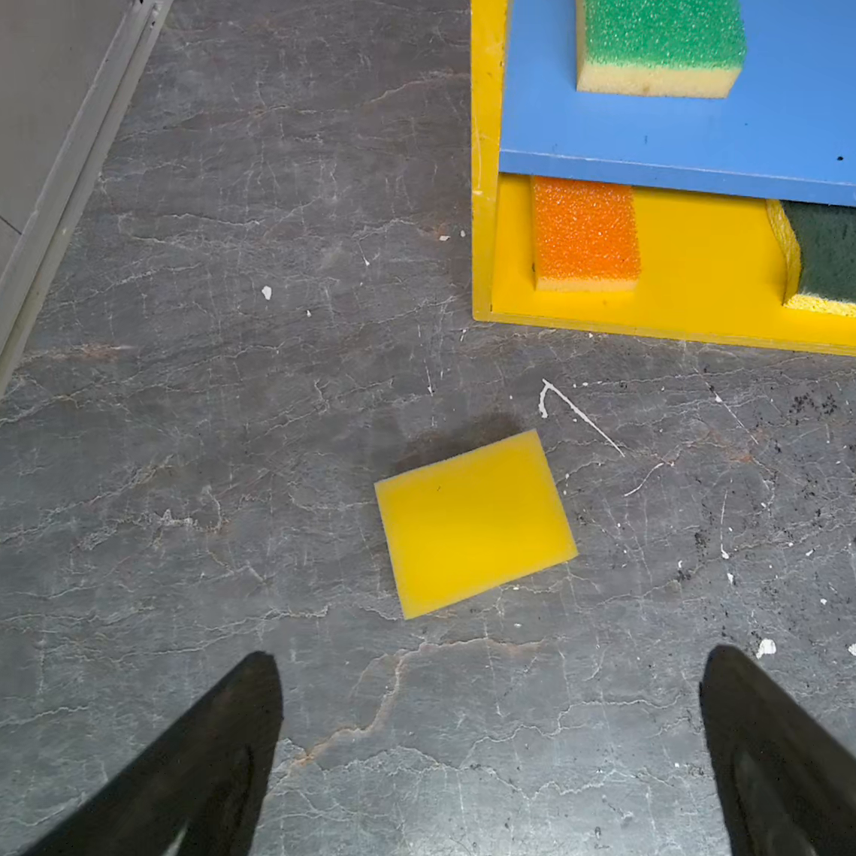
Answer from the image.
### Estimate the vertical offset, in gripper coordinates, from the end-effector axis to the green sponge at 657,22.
up: 0.126 m

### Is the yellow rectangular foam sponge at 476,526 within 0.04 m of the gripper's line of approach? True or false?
false

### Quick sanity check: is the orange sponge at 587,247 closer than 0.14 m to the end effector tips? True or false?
false

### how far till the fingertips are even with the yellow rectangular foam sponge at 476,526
roughly 0.157 m

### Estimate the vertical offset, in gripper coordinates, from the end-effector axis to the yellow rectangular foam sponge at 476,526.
down: 0.094 m

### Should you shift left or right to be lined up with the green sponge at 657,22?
right

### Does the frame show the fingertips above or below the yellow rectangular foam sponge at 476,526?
below

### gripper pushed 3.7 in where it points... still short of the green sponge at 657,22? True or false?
true

